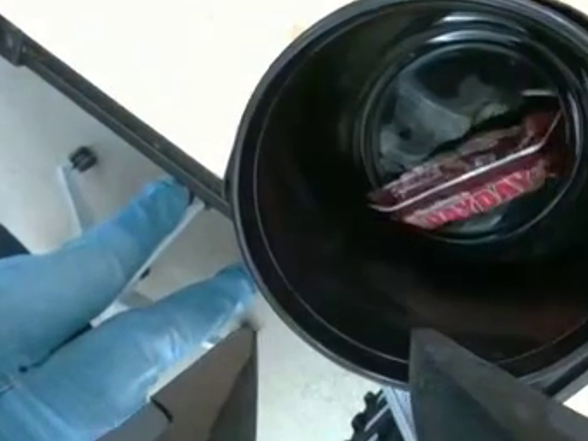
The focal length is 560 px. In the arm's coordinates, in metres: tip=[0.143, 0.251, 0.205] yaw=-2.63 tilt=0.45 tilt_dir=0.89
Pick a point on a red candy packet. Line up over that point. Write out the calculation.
Red candy packet: pixel (497, 166)
Going straight down, the gripper lands at: (492, 110)
Gap right in the image ≈ 0.008 m
Gap up in the image ≈ -0.022 m
Image right, in the arm's axes = (cos(yaw), sin(yaw)) = (cos(-2.63), sin(-2.63)) = (-0.872, -0.490)
Image up, in the arm's axes = (-sin(yaw), cos(yaw)) = (0.490, -0.872)
Move = gap right · image right + gap up · image up = 0.008 · (-0.872, -0.490) + (-0.022) · (0.490, -0.872) = (-0.018, 0.015) m
New position = tip + move = (0.143, 0.251) + (-0.018, 0.015) = (0.125, 0.266) m
Length of the move = √((-0.018)² + 0.015²) = 0.023 m
Already lined up (within 0.02 m)? 0.023 ≥ 0.02, so no
